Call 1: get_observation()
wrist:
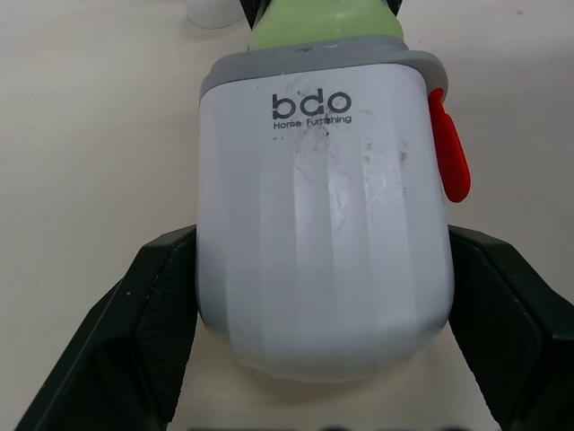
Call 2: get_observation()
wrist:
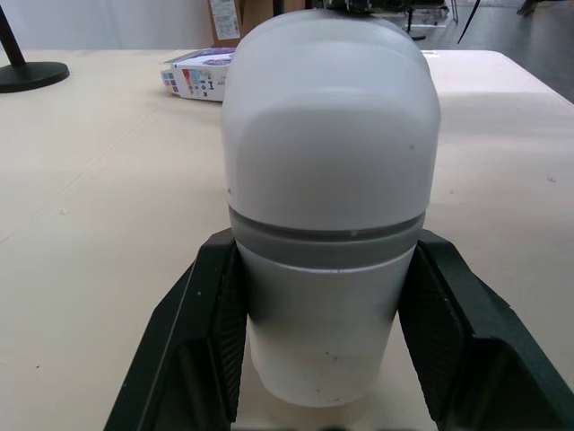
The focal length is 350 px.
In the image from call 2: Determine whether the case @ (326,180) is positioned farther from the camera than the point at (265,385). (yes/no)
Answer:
No.
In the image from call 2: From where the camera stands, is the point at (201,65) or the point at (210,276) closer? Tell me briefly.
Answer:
That's the point at (210,276).
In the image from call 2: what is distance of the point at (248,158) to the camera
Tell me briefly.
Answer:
Around 6.3 centimetres.
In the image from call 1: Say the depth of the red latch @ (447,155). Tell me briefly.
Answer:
9.2 centimetres, roughly.
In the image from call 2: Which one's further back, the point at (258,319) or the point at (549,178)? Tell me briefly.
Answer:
My answer is the point at (549,178).
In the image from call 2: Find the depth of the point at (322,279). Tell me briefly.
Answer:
I'd say 6.7 centimetres.
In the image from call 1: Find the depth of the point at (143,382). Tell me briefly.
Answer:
6.2 centimetres from the camera.
